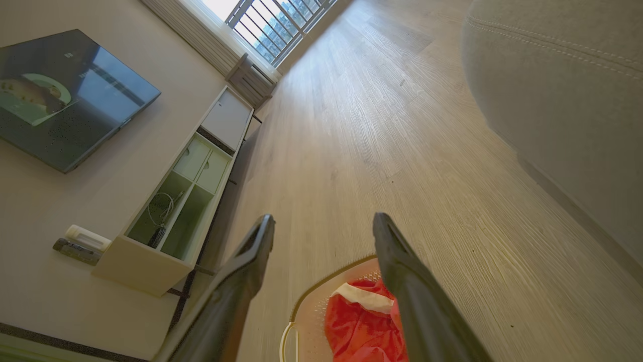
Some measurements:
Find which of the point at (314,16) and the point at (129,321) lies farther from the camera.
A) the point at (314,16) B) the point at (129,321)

A

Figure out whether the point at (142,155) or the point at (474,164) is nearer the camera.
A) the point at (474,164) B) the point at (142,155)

A

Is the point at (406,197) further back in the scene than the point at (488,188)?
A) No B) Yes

B

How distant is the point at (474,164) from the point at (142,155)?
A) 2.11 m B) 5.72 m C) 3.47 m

A

